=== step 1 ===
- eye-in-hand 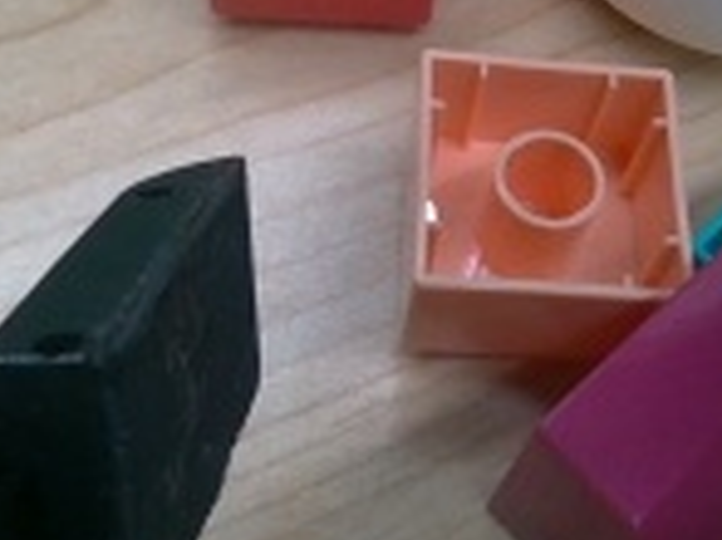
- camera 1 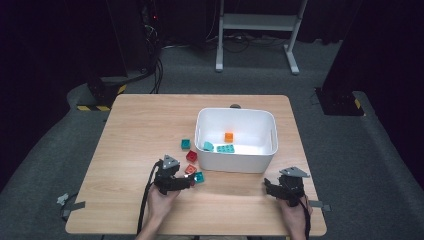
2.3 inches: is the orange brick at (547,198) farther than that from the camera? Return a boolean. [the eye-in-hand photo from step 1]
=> true
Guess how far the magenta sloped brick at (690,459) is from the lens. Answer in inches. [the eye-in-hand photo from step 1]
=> 4.0 inches
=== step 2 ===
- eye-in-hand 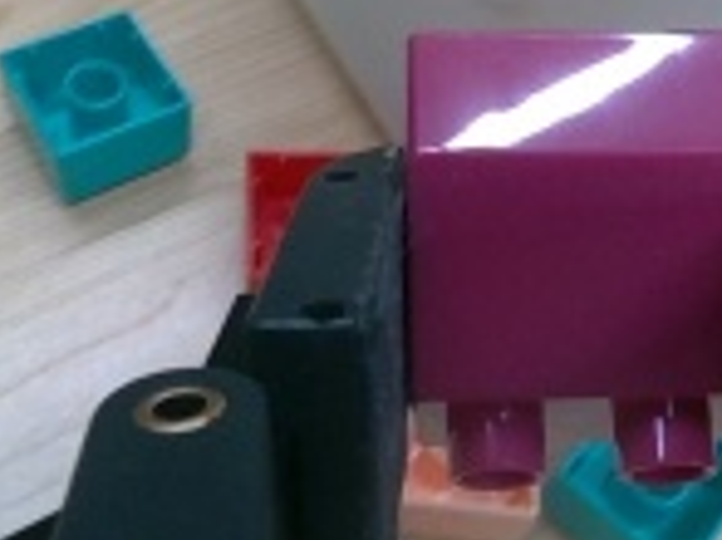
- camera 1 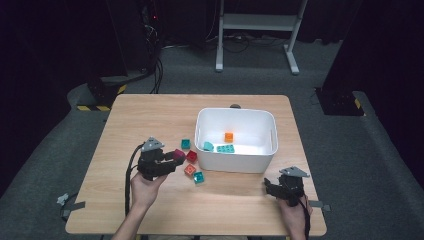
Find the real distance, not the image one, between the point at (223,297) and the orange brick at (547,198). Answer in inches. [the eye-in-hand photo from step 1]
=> 2.2 inches
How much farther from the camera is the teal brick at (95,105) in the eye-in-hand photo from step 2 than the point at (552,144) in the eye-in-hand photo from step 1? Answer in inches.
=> 4.5 inches
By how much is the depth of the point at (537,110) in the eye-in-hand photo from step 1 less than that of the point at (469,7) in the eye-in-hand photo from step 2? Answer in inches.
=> 2.3 inches
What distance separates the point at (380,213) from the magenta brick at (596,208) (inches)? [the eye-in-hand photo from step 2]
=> 0.7 inches
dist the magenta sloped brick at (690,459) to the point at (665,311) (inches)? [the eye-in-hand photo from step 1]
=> 0.6 inches
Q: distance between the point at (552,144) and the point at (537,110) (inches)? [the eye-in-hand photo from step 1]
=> 0.3 inches
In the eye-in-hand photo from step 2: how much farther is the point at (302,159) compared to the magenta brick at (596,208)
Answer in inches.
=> 5.8 inches
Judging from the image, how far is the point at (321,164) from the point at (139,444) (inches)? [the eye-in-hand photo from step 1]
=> 3.2 inches
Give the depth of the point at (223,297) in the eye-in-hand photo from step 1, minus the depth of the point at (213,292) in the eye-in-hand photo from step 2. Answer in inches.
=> -6.1 inches
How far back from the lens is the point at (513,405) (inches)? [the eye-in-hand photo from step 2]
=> 3.8 inches
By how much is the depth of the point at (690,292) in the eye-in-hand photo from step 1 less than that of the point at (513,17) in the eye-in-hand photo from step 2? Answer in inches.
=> 2.8 inches
